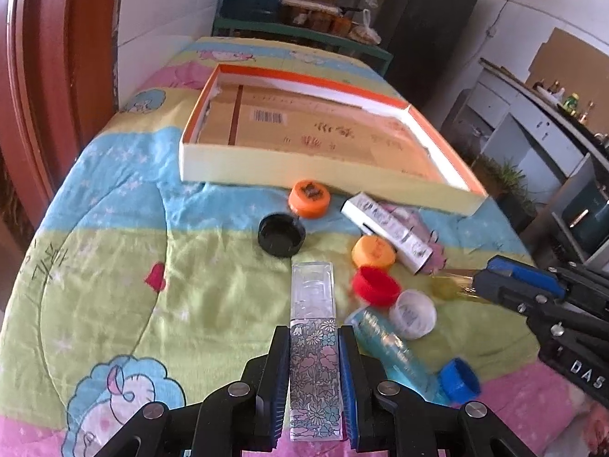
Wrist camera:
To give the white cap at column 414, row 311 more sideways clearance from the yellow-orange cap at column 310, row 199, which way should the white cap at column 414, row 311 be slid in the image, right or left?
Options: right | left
right
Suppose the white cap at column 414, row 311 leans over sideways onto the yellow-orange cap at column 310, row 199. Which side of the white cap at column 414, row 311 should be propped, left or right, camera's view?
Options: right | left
left
